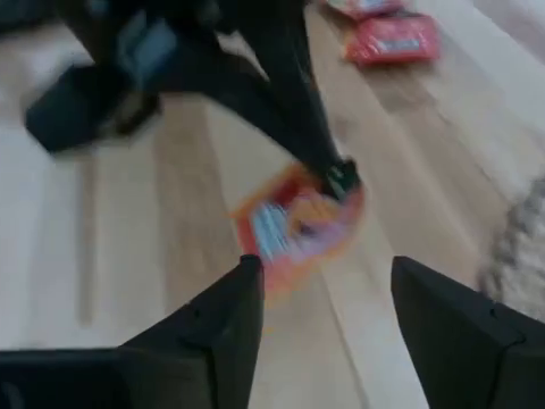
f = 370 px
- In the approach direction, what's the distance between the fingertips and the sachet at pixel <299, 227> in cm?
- Approx. 4.3 cm.
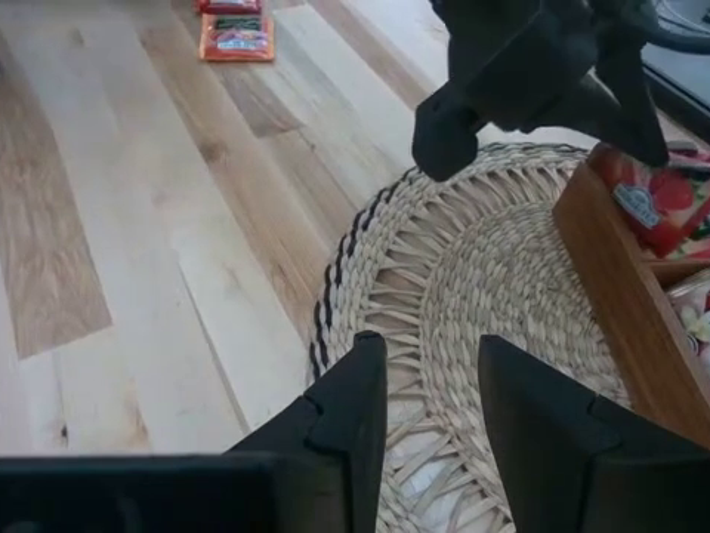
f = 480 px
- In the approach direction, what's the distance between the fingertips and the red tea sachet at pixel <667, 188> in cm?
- Approx. 17.3 cm.
